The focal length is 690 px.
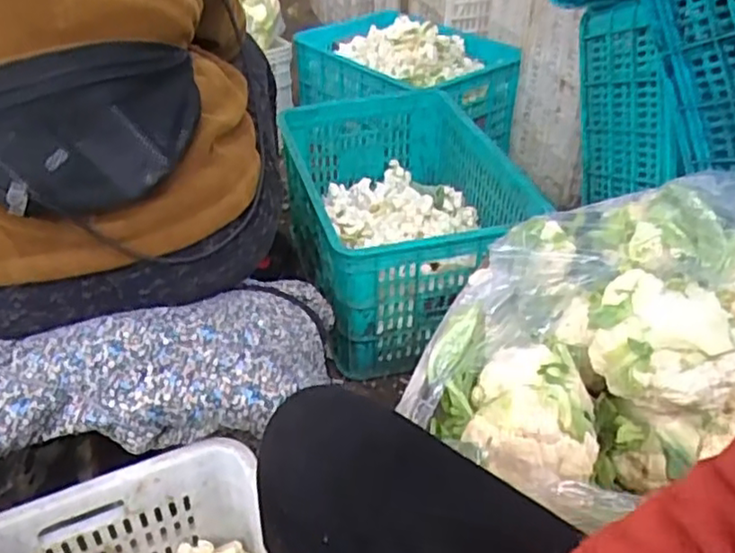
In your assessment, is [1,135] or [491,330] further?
[491,330]

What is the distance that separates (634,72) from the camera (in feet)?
3.68

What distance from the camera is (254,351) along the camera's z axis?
667 mm

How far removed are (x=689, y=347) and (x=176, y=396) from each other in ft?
1.71

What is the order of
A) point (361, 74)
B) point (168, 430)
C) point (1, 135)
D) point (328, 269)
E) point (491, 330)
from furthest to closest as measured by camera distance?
1. point (361, 74)
2. point (328, 269)
3. point (491, 330)
4. point (168, 430)
5. point (1, 135)

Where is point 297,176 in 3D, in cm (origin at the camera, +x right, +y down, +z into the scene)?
(-12.9, -18.4, 126.6)

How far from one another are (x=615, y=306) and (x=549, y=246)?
0.14m

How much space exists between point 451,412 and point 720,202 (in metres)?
0.39

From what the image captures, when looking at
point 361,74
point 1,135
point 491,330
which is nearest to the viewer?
point 1,135

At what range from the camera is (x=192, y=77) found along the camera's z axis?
2.413ft

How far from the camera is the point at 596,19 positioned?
1193 millimetres

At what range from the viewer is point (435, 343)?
2.682 feet

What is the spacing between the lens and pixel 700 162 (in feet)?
3.25

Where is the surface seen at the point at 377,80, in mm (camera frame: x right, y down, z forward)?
(23, -467, 1648)

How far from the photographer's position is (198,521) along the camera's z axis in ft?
2.52

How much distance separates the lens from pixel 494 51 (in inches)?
66.85

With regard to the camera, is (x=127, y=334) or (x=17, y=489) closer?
(x=127, y=334)

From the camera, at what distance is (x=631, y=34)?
110.8 cm

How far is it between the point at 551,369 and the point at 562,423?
4.02 inches

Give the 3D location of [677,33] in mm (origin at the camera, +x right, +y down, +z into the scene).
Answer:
(402, -317, 934)

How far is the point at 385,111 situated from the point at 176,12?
2.588 ft

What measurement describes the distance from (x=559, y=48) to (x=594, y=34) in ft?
0.71

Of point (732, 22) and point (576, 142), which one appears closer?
point (732, 22)
